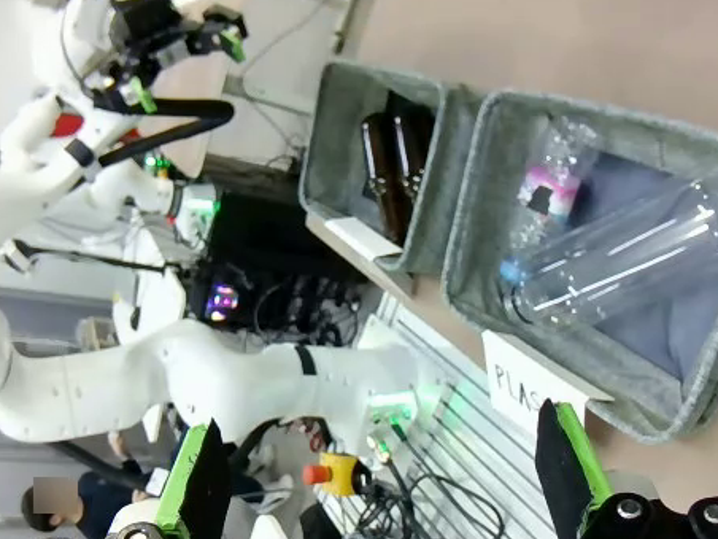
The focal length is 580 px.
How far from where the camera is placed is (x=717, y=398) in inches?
14.98

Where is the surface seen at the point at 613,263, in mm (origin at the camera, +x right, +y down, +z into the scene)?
(226, -7, 479)

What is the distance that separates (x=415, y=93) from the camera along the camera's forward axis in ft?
2.411

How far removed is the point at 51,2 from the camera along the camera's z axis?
4374mm

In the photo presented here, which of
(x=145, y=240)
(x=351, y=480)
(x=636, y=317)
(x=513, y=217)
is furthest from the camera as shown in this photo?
(x=145, y=240)

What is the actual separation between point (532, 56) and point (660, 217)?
0.261 meters

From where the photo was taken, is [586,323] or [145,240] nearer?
[586,323]

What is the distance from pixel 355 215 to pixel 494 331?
402 mm

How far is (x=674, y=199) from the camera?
43.6 centimetres

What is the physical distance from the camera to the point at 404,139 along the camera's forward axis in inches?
30.51

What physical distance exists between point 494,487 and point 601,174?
0.476 meters

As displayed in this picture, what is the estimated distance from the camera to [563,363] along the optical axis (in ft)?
1.641

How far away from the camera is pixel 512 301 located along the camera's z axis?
569 millimetres

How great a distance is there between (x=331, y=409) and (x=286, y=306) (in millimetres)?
1660

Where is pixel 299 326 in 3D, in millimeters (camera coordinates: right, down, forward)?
(-275, 262, 2635)

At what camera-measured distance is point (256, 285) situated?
94.30 inches

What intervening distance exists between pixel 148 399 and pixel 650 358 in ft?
2.079

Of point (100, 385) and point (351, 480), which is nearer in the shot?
point (100, 385)

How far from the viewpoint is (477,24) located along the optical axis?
703 mm

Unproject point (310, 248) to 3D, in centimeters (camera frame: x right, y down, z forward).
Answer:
(-20.6, -8.8, 244.5)

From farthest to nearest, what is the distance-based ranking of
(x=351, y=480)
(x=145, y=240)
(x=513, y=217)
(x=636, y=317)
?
(x=145, y=240)
(x=351, y=480)
(x=513, y=217)
(x=636, y=317)

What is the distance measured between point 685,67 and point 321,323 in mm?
2325
